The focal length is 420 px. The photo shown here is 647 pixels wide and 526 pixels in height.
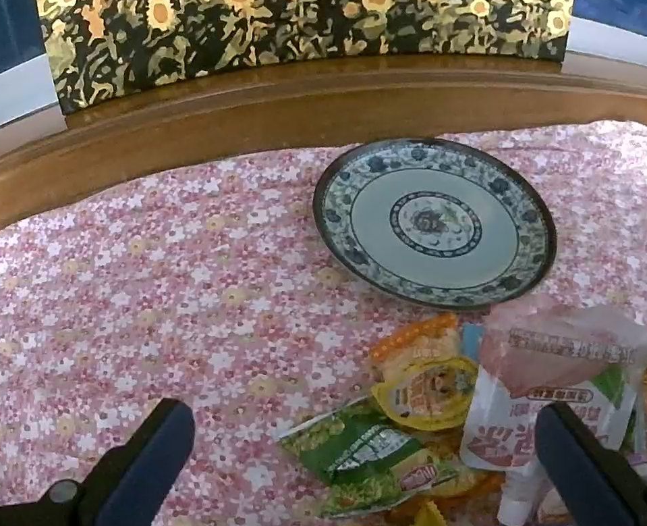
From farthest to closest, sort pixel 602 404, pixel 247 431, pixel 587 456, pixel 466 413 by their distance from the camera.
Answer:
pixel 247 431
pixel 466 413
pixel 602 404
pixel 587 456

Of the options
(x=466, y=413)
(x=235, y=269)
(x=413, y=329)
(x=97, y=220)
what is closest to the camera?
(x=466, y=413)

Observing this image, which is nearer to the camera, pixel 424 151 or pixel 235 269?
pixel 235 269

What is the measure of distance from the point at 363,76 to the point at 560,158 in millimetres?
201

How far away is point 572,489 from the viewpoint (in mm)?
74

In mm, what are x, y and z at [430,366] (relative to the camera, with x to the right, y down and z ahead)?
(49, 47, 181)

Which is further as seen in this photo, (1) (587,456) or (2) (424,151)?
(2) (424,151)

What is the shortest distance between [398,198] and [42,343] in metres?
0.28

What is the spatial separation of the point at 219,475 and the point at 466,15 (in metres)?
0.40

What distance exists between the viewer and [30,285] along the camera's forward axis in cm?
26.2

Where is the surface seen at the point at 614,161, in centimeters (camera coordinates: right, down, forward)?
(30.1, -11.2, 34.6)

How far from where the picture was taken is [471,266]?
0.26 metres

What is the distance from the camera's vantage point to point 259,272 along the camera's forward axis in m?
0.26

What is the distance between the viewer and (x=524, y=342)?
0.14 m

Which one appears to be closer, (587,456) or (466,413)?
(587,456)

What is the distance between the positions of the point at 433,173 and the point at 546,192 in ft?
0.34

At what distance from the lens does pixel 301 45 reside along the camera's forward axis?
30.9 cm

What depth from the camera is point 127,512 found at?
67 mm

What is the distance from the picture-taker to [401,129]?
33.5 centimetres

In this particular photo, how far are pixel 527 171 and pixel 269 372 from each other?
282 millimetres

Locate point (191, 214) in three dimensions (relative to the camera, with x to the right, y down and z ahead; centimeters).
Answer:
(-9.8, -3.6, 29.3)

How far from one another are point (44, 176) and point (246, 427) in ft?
0.86

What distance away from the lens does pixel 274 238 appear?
11.15 inches
